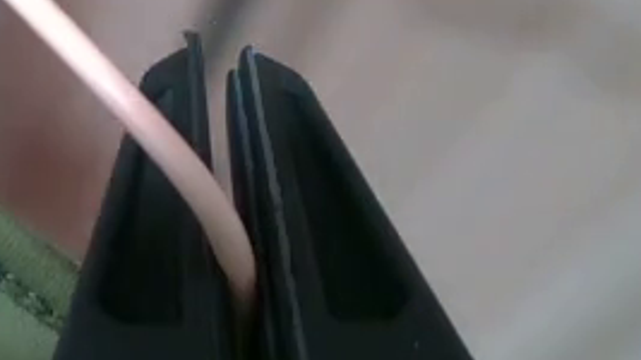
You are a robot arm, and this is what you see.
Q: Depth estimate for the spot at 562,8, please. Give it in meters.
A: 0.684 meters
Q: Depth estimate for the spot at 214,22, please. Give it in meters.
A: 0.671 meters
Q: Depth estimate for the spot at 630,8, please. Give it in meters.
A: 0.691 meters
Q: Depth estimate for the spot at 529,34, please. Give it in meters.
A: 0.704 meters
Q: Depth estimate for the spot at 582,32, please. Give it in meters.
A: 0.706 meters
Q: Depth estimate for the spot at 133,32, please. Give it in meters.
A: 0.685 meters
